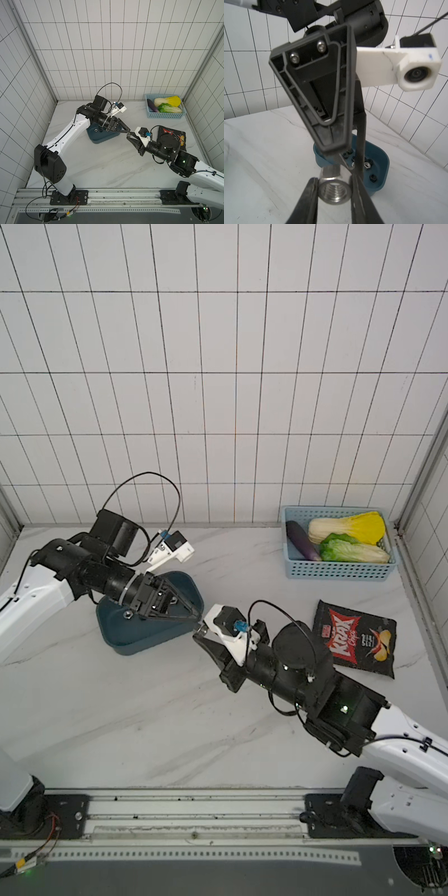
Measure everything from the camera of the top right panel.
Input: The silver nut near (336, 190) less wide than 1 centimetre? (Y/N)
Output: N
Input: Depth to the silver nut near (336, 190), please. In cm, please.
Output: 9.1 centimetres
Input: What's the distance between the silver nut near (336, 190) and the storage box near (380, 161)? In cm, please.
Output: 43.1 centimetres
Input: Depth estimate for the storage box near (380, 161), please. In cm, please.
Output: 46.9 centimetres
